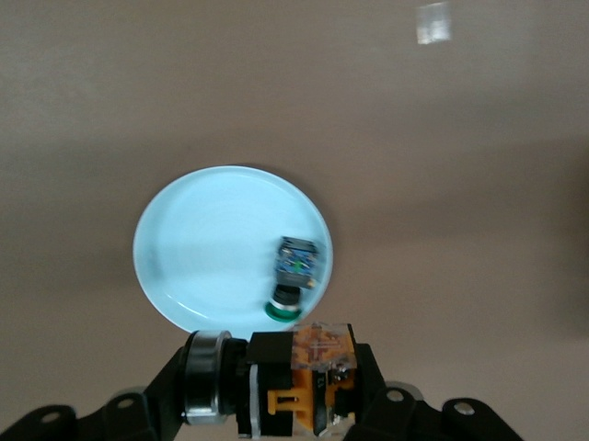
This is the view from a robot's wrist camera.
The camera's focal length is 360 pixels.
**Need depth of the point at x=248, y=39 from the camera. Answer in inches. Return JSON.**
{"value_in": 11.5}

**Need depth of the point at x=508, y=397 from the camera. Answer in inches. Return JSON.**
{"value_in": 18.0}

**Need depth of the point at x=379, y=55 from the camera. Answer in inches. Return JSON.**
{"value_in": 12.0}

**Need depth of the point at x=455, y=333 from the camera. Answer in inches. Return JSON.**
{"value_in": 16.3}

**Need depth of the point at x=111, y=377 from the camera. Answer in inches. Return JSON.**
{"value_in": 15.5}

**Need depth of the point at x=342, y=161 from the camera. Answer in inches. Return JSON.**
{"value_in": 13.2}

